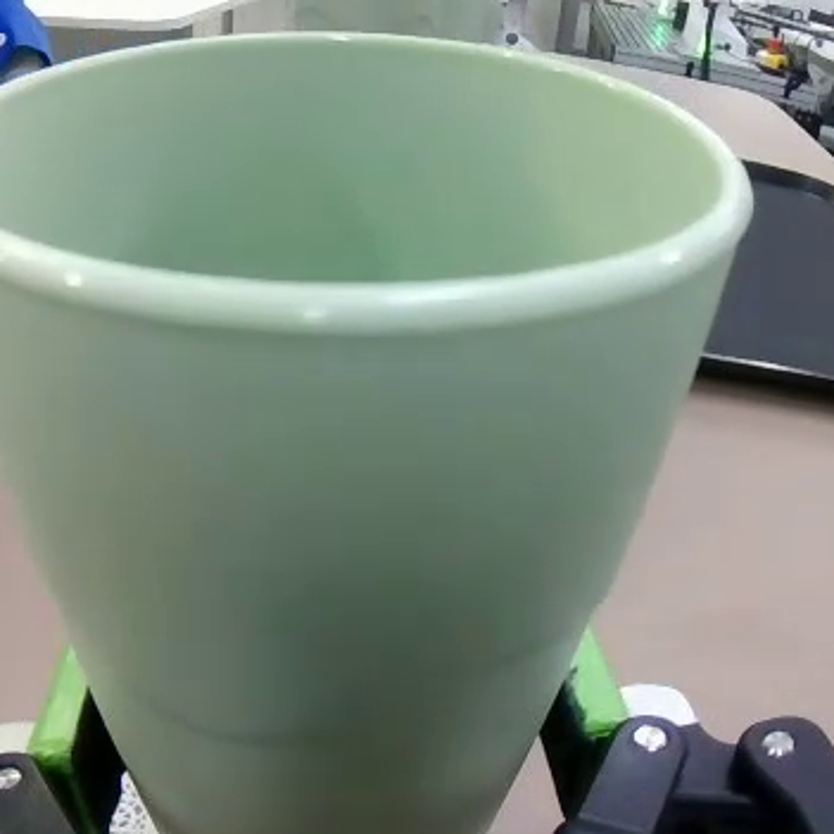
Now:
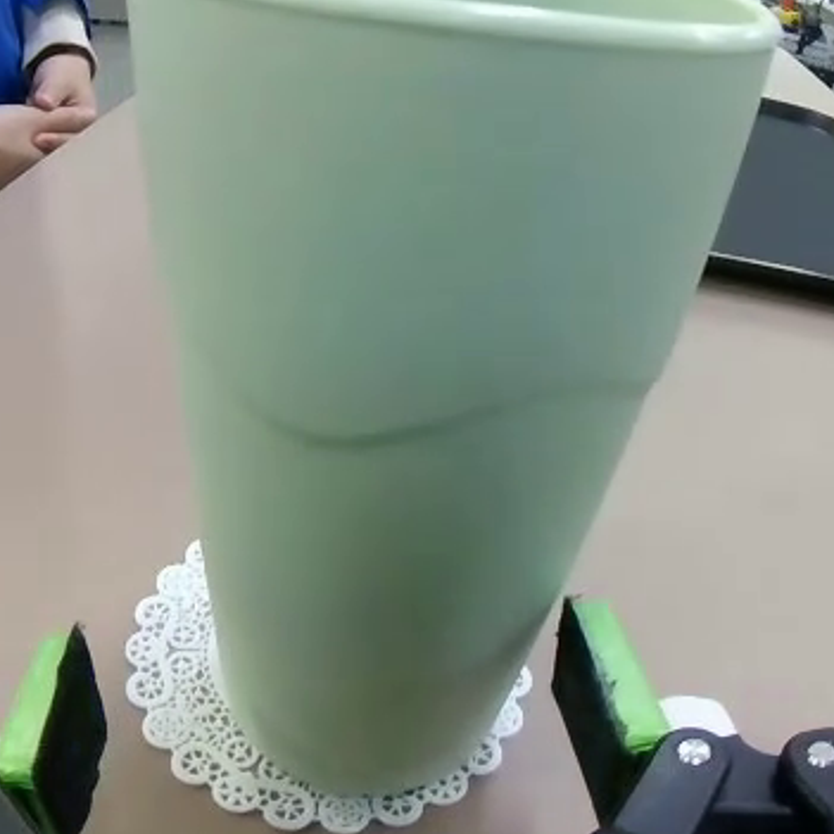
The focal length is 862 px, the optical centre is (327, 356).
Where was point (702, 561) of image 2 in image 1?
hidden
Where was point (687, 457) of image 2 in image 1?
[667, 599]
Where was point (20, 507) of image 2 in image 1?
out of view
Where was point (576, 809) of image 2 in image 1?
out of view
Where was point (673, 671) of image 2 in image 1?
out of view
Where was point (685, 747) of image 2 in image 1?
on the gripper
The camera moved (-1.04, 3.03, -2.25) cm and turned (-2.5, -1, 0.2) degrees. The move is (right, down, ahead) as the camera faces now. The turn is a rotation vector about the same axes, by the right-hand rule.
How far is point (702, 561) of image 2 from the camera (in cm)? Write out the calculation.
In image 1: hidden, so can't triangulate
Depth ≈ 23.0 cm
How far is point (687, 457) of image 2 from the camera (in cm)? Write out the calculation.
In image 1: (667, 599)
Lens distortion: too large to triangulate
Depth ≈ 27.0 cm
